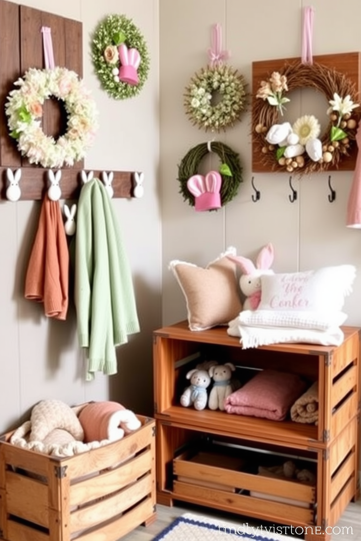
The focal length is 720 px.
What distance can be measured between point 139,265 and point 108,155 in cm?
52

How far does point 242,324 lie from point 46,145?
0.98m

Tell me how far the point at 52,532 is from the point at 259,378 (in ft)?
3.41

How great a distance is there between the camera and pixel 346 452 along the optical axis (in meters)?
2.86

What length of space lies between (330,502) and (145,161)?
5.38 feet

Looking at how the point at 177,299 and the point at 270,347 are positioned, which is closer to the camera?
the point at 270,347

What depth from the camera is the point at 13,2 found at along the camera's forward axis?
2.51 meters

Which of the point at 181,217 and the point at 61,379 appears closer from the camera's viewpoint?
the point at 61,379

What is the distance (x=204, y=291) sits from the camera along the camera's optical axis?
2.92 meters

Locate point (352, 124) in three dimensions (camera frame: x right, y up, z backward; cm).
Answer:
(67, 57, -281)

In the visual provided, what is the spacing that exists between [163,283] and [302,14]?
1324 mm

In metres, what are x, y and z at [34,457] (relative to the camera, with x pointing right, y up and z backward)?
(-0.48, -0.62, -2.39)

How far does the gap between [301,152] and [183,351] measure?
38.7 inches

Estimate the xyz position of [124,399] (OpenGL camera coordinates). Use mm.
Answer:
(-247, -570, -3193)

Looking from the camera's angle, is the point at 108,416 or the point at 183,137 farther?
the point at 183,137

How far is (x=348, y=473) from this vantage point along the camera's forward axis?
2.91 meters

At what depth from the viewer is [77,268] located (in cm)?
269

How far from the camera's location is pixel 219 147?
315 centimetres

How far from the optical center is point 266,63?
3.02 meters

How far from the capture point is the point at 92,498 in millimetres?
2443

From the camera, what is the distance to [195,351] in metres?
3.26
